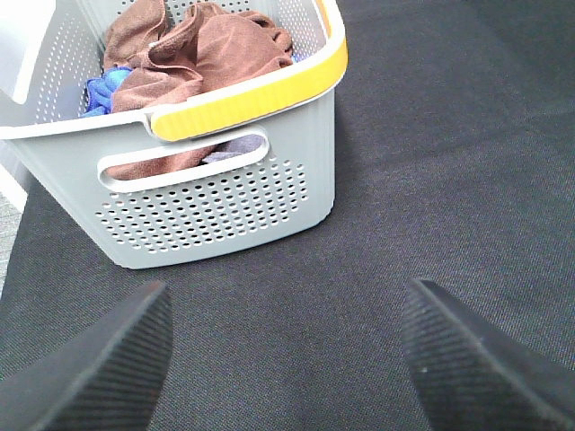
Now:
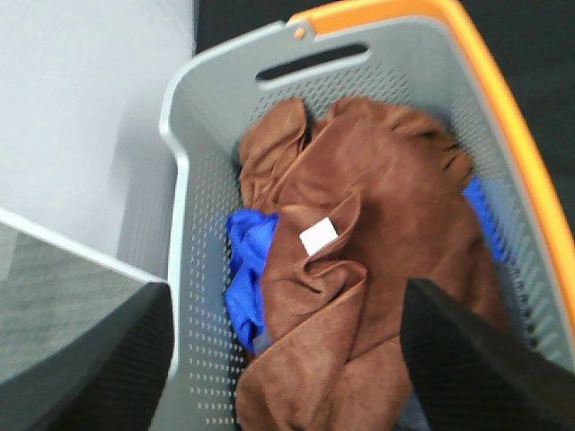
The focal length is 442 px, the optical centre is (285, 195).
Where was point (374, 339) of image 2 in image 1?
hidden
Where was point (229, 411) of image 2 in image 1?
hidden
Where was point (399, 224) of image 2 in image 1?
[236, 67]
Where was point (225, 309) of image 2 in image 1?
hidden
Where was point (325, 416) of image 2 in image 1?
hidden
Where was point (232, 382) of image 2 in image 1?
hidden
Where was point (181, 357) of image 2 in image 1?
[29, 106]
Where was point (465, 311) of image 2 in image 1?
on the gripper
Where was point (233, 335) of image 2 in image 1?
hidden
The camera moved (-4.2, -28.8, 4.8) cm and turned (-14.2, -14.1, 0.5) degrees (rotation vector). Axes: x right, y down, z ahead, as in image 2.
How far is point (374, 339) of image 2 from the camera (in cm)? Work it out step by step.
Same point in image 1: hidden, so can't triangulate
Estimated depth ≈ 32.6 cm
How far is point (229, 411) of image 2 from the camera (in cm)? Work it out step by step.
Same point in image 1: hidden, so can't triangulate
Estimated depth ≈ 37.8 cm
